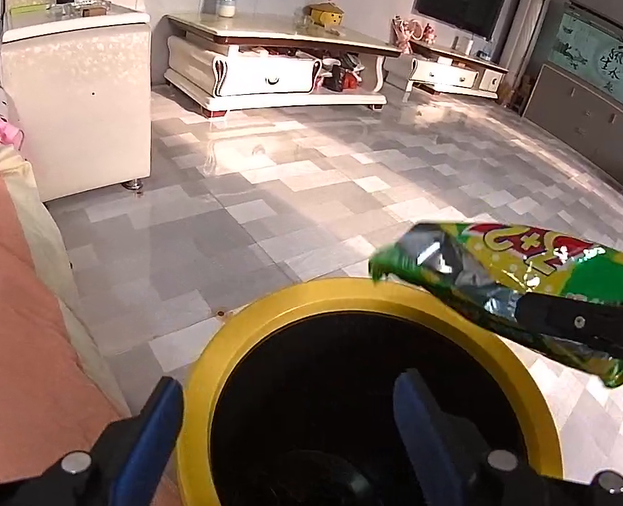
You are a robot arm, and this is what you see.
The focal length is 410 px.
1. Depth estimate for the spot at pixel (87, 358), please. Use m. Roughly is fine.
approx. 0.27m
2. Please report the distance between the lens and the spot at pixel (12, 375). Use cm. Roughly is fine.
approx. 22cm
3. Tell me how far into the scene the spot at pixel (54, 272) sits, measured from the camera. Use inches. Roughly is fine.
approx. 13in
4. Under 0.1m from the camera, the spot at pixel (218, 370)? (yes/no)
no
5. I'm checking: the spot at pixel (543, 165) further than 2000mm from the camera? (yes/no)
yes
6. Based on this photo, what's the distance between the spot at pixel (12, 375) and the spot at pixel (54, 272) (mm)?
approx. 128mm
